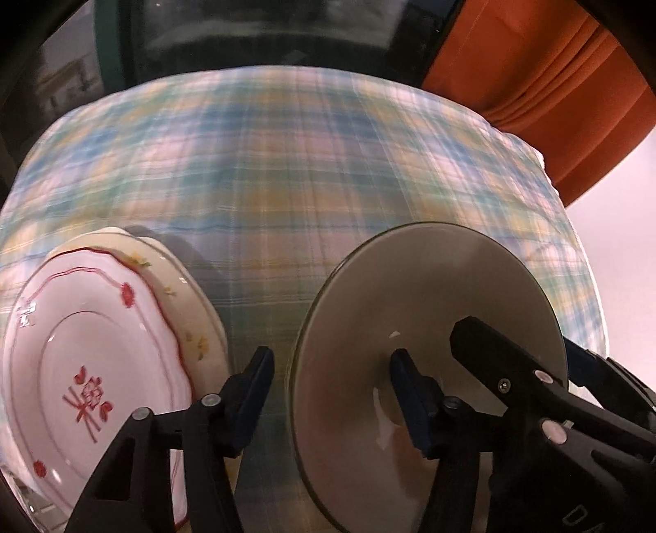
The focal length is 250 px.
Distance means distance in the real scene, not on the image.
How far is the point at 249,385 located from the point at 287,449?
3.23 inches

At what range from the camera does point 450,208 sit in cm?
25.1

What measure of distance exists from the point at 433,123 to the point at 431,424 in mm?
445

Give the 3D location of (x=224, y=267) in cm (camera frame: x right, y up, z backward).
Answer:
(-7.4, 1.3, -16.6)

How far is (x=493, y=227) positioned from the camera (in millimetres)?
264

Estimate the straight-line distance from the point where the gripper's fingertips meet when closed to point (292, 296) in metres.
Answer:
0.055

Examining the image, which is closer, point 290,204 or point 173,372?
point 173,372

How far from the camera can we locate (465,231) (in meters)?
0.093

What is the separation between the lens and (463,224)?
0.248 meters

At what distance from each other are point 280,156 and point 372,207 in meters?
0.102

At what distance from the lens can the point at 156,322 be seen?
0.097m

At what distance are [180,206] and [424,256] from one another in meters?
0.186

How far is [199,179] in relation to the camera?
0.614 ft

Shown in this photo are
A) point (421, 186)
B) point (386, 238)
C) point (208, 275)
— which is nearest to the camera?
point (386, 238)

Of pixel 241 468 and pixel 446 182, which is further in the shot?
pixel 446 182

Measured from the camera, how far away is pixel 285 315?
0.165 m

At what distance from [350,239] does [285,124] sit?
6.57 inches

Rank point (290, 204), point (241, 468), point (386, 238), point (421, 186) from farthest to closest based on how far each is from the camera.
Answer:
point (421, 186) > point (290, 204) > point (241, 468) > point (386, 238)

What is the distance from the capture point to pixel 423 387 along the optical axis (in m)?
0.077

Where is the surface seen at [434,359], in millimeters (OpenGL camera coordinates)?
(50, -35, -112)

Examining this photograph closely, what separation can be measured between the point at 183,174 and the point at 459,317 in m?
0.240

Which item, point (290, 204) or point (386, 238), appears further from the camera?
point (290, 204)

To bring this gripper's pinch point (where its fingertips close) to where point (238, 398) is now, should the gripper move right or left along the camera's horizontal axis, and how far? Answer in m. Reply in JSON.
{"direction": "left", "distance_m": 0.032}

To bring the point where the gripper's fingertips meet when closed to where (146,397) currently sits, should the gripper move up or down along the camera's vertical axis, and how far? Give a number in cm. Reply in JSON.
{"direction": "down", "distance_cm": 2.5}

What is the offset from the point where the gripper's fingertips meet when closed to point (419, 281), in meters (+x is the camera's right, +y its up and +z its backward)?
(0.039, 0.037, 0.026)

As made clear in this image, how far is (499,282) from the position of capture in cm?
9.8

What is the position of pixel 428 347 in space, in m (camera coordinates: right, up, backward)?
(0.047, -0.029, -0.112)
